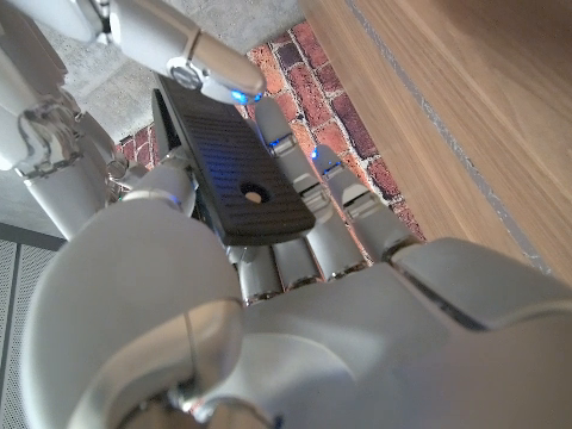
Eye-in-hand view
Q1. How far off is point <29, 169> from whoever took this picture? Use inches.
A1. Somewhere near 4.1 inches.

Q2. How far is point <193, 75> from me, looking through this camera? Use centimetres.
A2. Point <193, 75> sits about 11.5 centimetres away.

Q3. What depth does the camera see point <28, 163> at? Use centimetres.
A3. Somewhere near 10.1 centimetres.

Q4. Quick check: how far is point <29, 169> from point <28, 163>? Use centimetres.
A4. That's roughly 0.5 centimetres.

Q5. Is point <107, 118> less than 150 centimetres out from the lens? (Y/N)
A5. Y

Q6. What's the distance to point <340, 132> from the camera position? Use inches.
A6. Looks like 25.9 inches.

